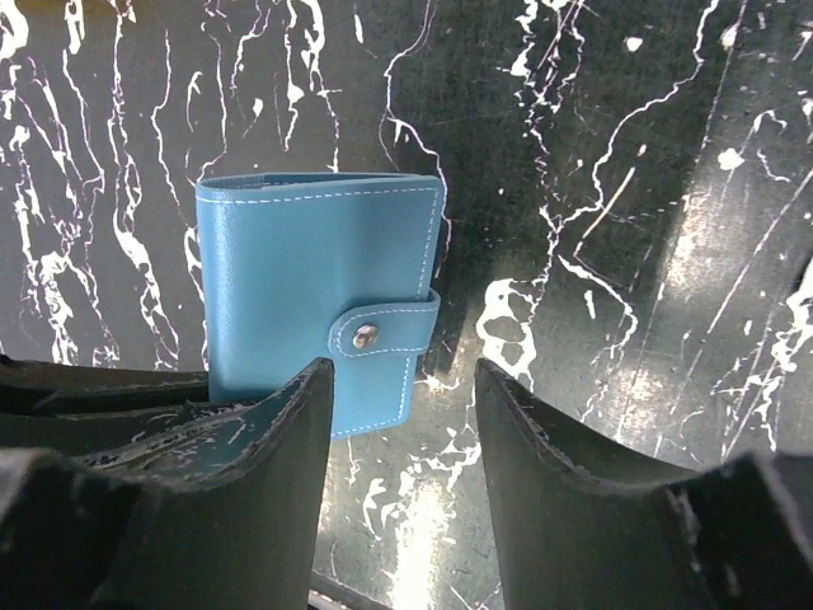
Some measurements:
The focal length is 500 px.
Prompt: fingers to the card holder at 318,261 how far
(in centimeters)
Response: 4.3 cm

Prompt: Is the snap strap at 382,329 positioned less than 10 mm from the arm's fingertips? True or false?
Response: false

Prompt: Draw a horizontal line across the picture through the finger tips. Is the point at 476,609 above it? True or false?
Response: false

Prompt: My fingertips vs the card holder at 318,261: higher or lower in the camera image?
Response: lower

